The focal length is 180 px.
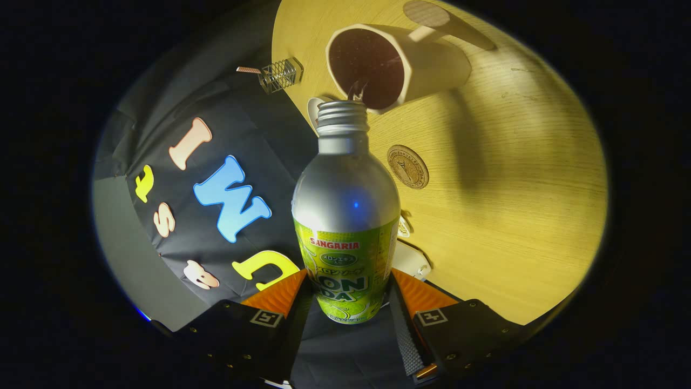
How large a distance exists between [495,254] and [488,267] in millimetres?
65

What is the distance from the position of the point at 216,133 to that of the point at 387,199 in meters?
0.874

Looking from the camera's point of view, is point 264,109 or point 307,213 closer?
point 307,213

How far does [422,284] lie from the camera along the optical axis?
0.106m

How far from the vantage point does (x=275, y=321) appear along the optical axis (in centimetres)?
6.0

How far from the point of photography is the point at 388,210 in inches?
3.49

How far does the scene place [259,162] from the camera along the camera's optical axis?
65.8cm

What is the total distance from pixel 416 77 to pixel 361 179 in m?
0.082

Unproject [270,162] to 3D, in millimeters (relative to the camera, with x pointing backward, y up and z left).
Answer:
(-669, 187, 336)

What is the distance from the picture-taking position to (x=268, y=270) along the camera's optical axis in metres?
0.721

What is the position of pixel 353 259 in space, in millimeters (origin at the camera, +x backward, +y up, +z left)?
(-90, -35, -1)

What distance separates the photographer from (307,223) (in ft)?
0.281

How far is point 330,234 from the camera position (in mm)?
83

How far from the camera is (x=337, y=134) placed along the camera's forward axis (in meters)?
0.084

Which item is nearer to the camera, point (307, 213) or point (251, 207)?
point (307, 213)

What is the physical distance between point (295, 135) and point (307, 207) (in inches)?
27.96

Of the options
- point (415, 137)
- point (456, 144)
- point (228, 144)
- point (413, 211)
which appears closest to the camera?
point (456, 144)

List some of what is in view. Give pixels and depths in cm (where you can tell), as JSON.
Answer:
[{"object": "wooden table", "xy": [513, 215]}, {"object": "small clear wire-like holder", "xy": [280, 75]}, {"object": "silver bottle", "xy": [345, 205], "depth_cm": 8.0}, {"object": "cream cup", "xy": [397, 65]}, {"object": "small round brown coaster", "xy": [407, 166], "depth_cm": 31.7}]
